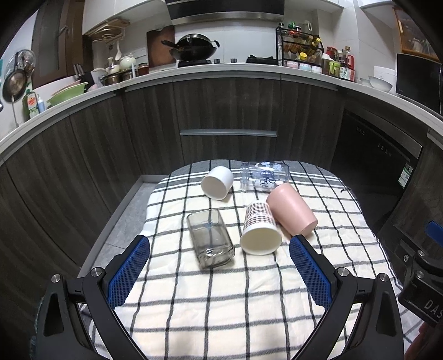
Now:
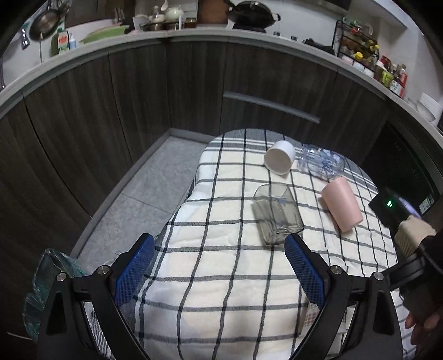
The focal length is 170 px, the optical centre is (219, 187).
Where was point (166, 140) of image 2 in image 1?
[140, 187]
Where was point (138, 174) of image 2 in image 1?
[118, 224]
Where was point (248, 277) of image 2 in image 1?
[188, 300]
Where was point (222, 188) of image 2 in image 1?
[164, 224]
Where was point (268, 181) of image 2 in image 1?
[208, 209]
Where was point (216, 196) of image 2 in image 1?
[158, 231]
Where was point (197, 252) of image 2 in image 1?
[142, 281]
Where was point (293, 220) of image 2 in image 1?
[219, 241]
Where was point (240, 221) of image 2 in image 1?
[178, 250]
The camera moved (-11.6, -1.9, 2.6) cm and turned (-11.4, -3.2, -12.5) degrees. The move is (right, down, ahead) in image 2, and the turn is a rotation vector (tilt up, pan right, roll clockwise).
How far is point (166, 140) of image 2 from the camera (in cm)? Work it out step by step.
Match in image 1: (140, 187)
Lens distortion: too large to triangulate
Depth: about 125.4 cm
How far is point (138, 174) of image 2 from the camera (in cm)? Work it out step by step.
Match in image 1: (118, 224)
Lens distortion: too large to triangulate
Depth: about 101.2 cm
